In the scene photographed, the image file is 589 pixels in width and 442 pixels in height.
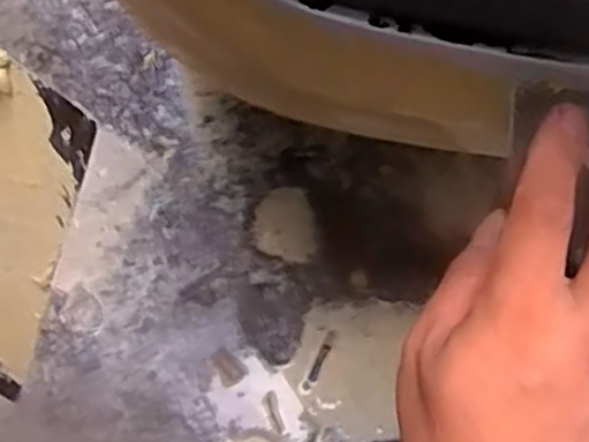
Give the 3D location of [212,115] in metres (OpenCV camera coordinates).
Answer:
(-0.083, -0.107, 0.792)

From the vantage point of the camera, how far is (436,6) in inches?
10.54

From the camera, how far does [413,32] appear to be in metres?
0.276

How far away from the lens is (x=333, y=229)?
0.733m

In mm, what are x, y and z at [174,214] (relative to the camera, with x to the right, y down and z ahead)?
(-116, -7, 759)

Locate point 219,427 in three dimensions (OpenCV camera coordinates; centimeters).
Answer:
(-6.4, 17.9, 67.7)

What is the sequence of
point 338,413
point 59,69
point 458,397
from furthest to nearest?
1. point 59,69
2. point 338,413
3. point 458,397

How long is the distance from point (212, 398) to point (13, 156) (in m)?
0.485

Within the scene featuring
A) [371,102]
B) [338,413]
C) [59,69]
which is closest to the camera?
[371,102]

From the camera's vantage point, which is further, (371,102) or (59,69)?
(59,69)

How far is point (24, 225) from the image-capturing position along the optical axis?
0.244 metres

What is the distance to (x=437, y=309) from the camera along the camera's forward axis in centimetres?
27.4

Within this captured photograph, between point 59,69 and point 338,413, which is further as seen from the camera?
point 59,69

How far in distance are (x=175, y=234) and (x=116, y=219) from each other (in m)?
0.064

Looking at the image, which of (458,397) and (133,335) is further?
(133,335)

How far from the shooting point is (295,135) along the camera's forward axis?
776 millimetres

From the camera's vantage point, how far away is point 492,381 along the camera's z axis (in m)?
0.246

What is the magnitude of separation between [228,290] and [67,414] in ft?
0.593

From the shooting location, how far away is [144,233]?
755 millimetres

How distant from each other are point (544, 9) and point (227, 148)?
0.539m

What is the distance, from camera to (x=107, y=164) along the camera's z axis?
0.792 meters

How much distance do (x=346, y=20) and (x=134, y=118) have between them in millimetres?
557

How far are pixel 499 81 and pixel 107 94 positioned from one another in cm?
60.8
